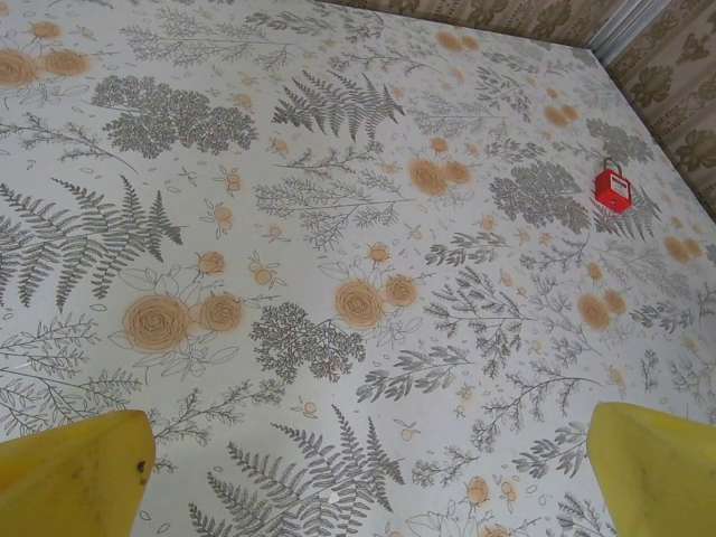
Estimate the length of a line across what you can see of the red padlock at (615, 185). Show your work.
True size ≈ 4.4 cm
Endpoints: (595, 185), (630, 185)
Size in pixels = 630 - 595 = 35 px
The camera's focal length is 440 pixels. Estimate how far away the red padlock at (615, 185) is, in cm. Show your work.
Distance = focal length * true size / size in pixels = 440 * 4.4 / 35 = 55.3 cm
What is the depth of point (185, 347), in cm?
28.5
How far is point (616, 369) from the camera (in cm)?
42.1
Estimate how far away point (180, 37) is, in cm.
41.4
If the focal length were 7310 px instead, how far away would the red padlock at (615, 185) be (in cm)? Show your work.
Distance = focal length * true size / size in pixels = 7310 * 4.4 / 35 = 919.0 cm
